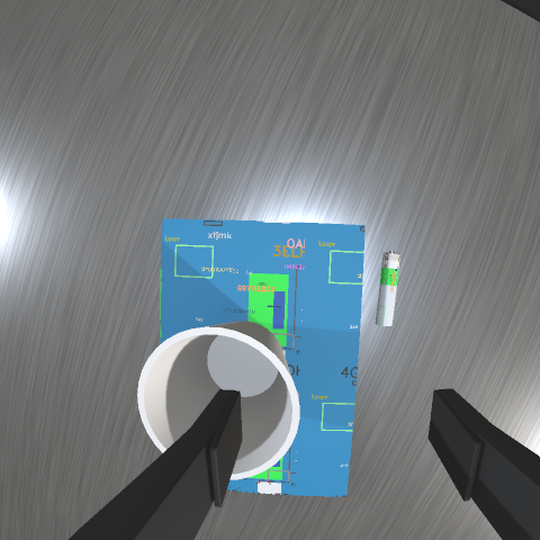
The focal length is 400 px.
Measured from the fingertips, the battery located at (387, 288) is 12.8 cm away.
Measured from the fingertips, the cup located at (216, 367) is 12.6 cm away.
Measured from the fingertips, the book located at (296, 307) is 11.5 cm away.
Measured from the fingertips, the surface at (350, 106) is 19.5 cm away.
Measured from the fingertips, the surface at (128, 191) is 20.3 cm away.
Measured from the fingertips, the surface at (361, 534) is 20.5 cm away.
